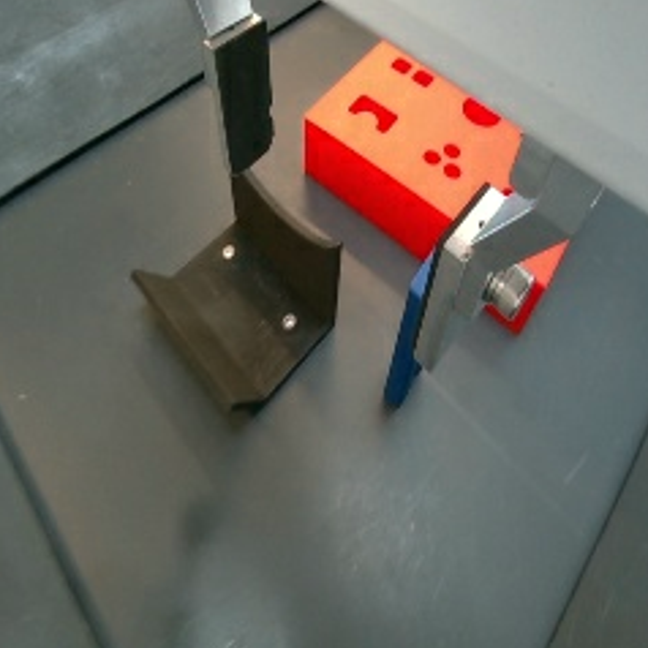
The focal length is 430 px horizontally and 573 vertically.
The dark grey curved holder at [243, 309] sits 0.342 meters from the camera.
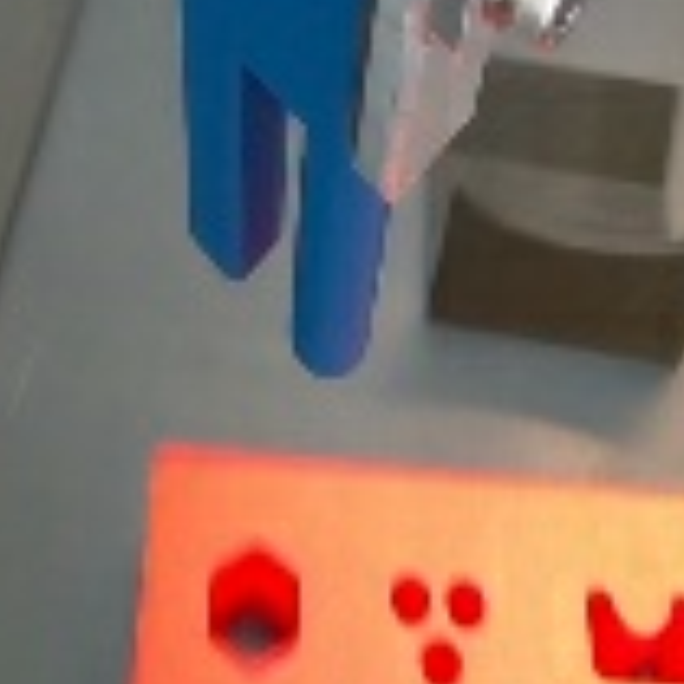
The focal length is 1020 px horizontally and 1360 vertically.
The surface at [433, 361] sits 0.489 meters from the camera.
